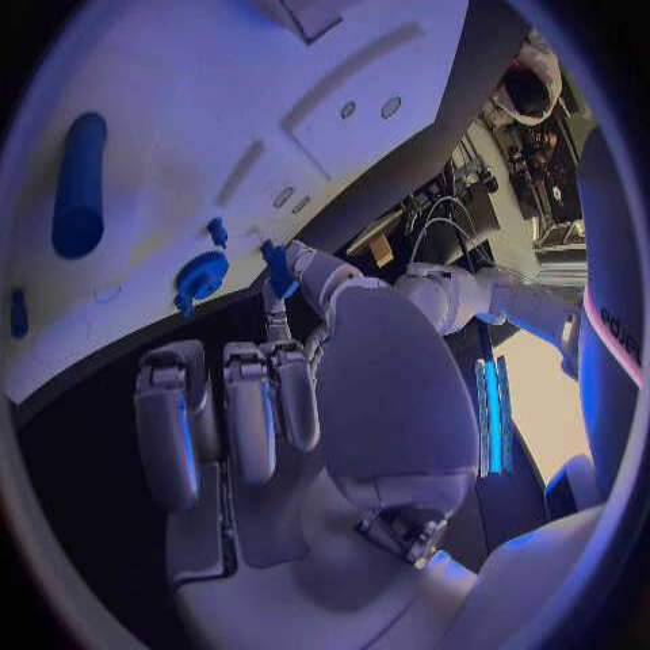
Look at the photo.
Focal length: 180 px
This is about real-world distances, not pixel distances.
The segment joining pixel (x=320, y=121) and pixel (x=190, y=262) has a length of 0.149 m.
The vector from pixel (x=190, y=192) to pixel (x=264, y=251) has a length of 0.141 m.
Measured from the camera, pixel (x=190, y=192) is 0.087 m away.
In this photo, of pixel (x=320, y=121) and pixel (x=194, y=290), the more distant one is pixel (x=194, y=290).
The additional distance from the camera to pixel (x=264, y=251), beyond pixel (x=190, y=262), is 0.080 m.
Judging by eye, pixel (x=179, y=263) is 0.135 m from the camera.
